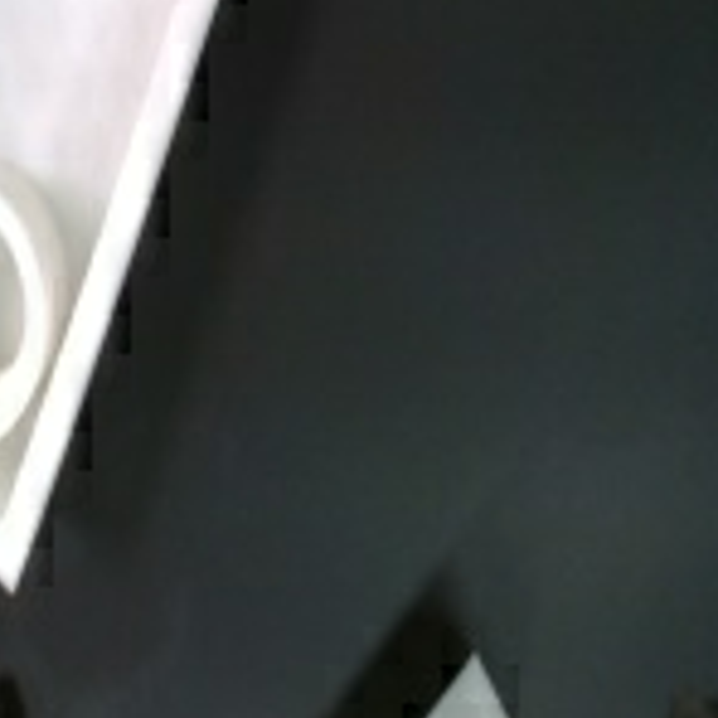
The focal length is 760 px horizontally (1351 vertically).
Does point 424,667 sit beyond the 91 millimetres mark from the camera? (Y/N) Y
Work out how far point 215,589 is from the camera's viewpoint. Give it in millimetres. 202 millimetres
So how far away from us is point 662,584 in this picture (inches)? 9.1 inches
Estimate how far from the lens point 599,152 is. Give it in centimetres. 21.1 centimetres
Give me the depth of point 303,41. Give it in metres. 0.190 metres
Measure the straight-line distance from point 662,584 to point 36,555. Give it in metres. 0.175 metres
